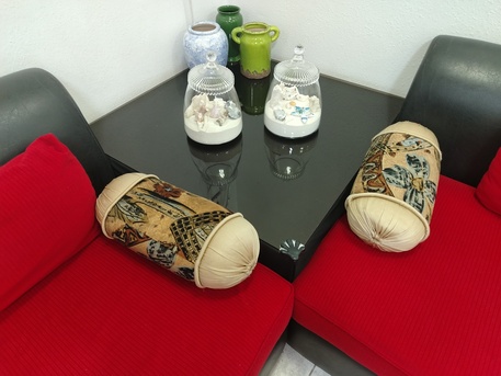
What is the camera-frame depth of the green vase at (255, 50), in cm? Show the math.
Edge pixels: (255, 22), (255, 79)
Physical size across the line of sight ≈ 24.1 cm
Size in pixels = 79 - 22 = 57 px
Focal length ≈ 350 px
Depth = focal length × physical size / size in pixels = 350 × 24.1 / 57 = 148.0 cm
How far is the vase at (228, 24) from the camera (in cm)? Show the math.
Edge pixels: (222, 5), (238, 61)
Physical size across the line of sight ≈ 26.3 cm
Size in pixels = √((238 - 222)² + (61 - 5)²) = 58 px
Depth = focal length × physical size / size in pixels = 350 × 26.3 / 58 = 158.7 cm
